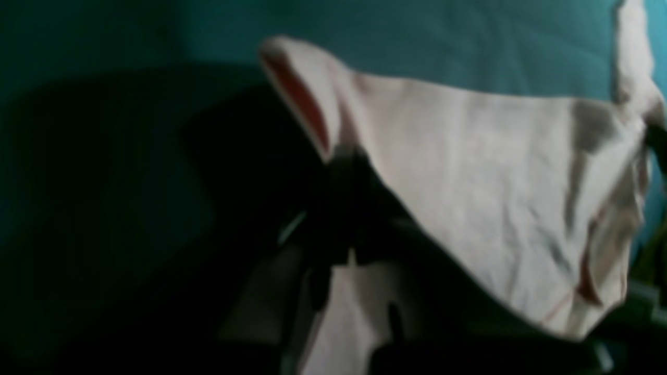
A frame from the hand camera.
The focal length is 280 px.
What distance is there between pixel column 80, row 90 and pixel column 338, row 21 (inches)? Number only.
3.9

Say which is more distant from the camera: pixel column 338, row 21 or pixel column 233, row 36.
pixel column 338, row 21

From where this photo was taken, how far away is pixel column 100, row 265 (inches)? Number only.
3.8

